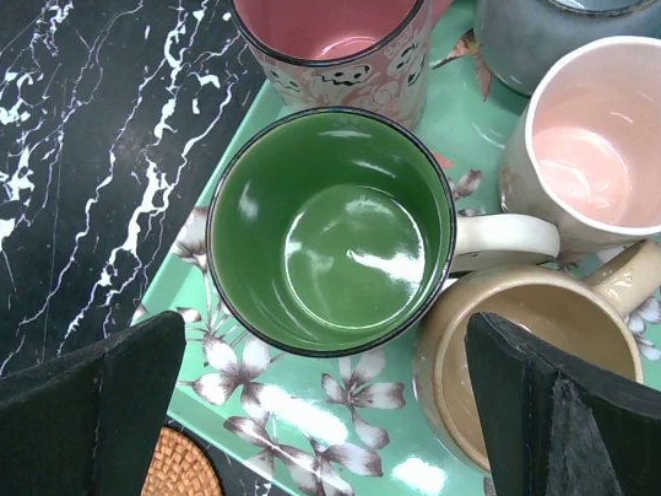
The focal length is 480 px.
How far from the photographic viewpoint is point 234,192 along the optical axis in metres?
0.208

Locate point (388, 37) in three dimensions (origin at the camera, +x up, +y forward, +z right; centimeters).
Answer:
(8.2, 19.0, 2.3)

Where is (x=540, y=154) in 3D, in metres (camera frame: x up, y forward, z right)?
(0.056, 0.285, 0.126)

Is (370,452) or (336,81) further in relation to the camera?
(370,452)

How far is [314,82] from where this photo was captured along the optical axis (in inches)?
8.16

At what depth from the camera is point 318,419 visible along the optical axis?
0.290 m

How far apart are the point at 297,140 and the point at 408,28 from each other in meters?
0.064

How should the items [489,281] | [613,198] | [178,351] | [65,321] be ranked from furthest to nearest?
1. [65,321]
2. [613,198]
3. [489,281]
4. [178,351]

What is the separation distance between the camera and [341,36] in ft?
0.994

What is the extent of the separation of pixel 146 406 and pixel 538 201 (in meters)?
0.178

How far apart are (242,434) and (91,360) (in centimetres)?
21.6

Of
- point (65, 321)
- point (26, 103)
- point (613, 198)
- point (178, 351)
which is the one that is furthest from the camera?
point (26, 103)

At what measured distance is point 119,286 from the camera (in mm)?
328

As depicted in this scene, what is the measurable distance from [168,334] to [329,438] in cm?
18.3

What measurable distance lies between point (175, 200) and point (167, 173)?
0.066ft

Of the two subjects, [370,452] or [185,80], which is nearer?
[370,452]

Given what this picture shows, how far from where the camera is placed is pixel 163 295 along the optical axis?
0.310 m

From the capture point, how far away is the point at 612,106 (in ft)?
0.807

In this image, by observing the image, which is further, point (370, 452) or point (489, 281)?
point (370, 452)

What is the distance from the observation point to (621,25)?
0.693ft

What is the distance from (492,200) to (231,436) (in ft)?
0.700

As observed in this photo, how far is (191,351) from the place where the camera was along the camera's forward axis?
309mm

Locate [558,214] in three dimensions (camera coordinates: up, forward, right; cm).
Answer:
(1.5, 20.5, 9.9)
